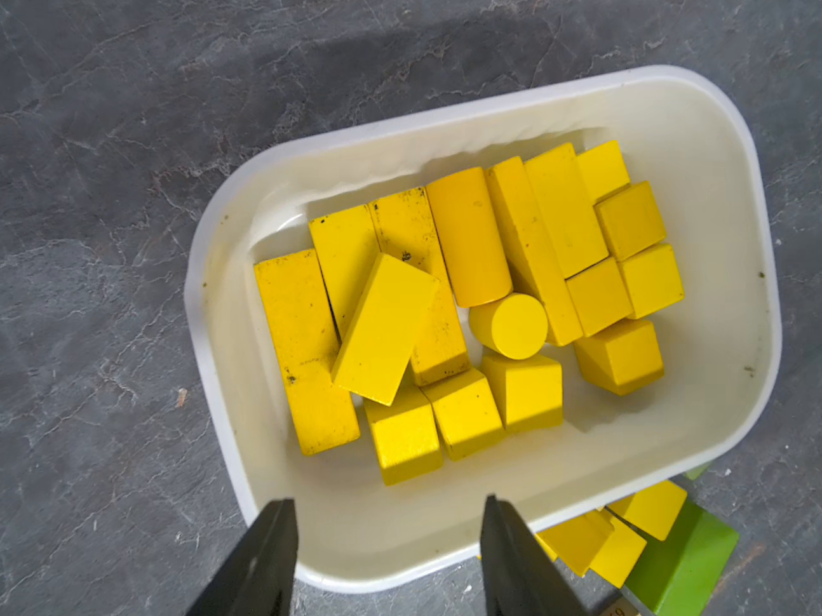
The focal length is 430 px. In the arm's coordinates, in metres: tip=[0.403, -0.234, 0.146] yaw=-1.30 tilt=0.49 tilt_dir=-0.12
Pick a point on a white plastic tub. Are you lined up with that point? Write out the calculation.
White plastic tub: at (382, 534)
Where the gripper would land: (338, 394)
Gap right in the picture ≈ 0.016 m
Gap up in the picture ≈ -0.050 m
Picture right, in the arm's axes = (cos(yaw), sin(yaw)) = (cos(-1.30), sin(-1.30)) = (0.267, -0.964)
Picture up, in the arm's axes = (-sin(yaw), cos(yaw)) = (0.964, 0.267)
Move = gap right × picture right + gap up × picture up = 0.016 × (0.267, -0.964) + (-0.050) × (0.964, 0.267) = (-0.044, -0.029) m
Target = tip + move = (0.403, -0.234) + (-0.044, -0.029) = (0.359, -0.263) m
Distance to move = √((-0.044)² + (-0.029)²) = 0.053 m
Lined up (within 0.02 m)? 0.053 ≥ 0.02, so no
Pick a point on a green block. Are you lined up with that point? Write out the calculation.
Green block: at (678, 569)
Where the gripper would land: (338, 394)
Gap right in the picture ≈ 0.185 m
Gap up in the picture ≈ -0.099 m
Picture right, in the arm's axes = (cos(yaw), sin(yaw)) = (cos(-1.30), sin(-1.30)) = (0.267, -0.964)
Picture up, in the arm's axes = (-sin(yaw), cos(yaw)) = (0.964, 0.267)
Move = gap right × picture right + gap up × picture up = 0.185 × (0.267, -0.964) + (-0.099) × (0.964, 0.267) = (-0.046, -0.205) m
Target = tip + move = (0.403, -0.234) + (-0.046, -0.205) = (0.357, -0.439) m
Distance to move = √((-0.046)² + (-0.205)²) = 0.210 m
Lined up (within 0.02 m)? 0.210 ≥ 0.02, so no
